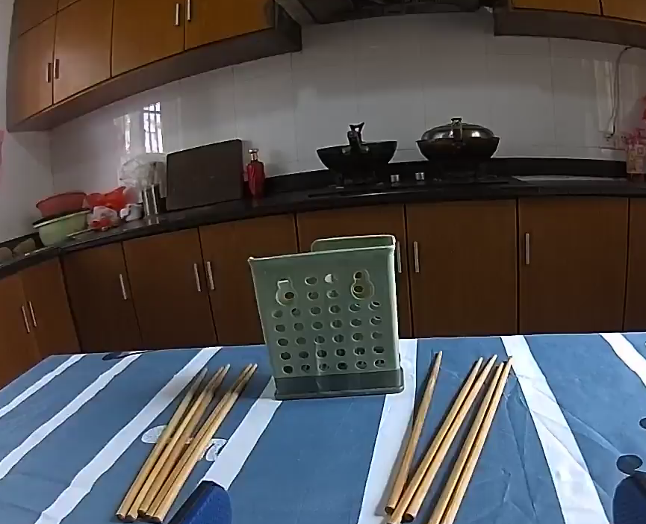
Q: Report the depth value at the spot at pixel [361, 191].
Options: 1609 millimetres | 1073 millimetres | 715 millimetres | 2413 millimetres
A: 1609 millimetres
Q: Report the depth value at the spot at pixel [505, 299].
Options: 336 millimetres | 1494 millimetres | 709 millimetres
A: 1494 millimetres
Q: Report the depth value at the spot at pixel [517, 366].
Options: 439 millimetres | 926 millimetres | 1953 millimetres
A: 439 millimetres
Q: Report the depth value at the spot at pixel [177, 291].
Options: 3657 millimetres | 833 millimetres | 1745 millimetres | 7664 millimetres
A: 1745 millimetres
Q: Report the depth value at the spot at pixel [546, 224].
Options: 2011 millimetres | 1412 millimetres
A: 1412 millimetres
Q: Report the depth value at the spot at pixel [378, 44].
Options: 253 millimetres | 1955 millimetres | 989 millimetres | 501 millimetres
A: 1955 millimetres
